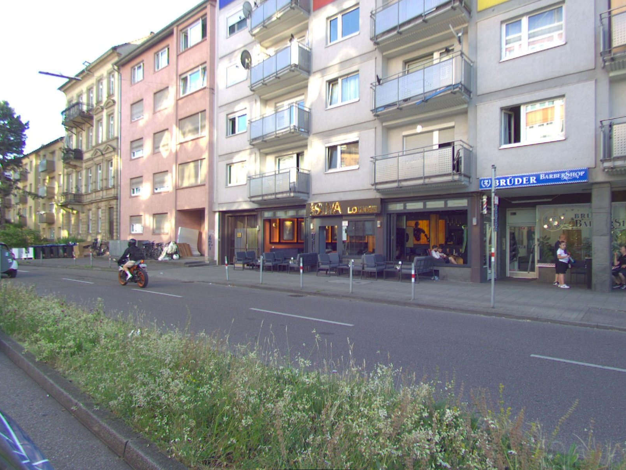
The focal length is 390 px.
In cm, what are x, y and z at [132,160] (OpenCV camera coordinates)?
(-1401, -560, 3057)

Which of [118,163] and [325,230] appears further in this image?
[118,163]

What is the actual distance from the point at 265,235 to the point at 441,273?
9953mm

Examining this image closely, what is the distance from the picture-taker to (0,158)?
40.0 m

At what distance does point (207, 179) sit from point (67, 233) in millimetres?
25756

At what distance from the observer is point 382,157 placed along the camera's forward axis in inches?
618

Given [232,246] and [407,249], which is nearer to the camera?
[407,249]

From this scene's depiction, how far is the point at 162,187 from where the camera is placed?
27901mm

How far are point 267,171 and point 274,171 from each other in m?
0.52

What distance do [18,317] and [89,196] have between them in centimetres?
3410

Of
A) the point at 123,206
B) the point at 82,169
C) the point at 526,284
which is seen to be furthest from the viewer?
the point at 82,169

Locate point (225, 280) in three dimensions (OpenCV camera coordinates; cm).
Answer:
(-357, 181, 1610)

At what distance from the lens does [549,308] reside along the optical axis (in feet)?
28.7

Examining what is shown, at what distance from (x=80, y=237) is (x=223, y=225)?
74.0ft

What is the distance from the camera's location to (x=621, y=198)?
12818 millimetres

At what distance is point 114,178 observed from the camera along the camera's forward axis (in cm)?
3227

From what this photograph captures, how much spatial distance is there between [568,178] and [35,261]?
3524 centimetres

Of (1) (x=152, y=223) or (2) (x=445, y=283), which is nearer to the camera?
(2) (x=445, y=283)

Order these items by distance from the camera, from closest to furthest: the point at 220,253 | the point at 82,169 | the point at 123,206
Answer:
the point at 220,253 < the point at 123,206 < the point at 82,169

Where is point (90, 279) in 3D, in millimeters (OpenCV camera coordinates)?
(-9641, 1883, 17123)

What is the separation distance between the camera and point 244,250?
22.5 meters

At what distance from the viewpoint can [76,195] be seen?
121 feet

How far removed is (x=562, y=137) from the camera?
459 inches
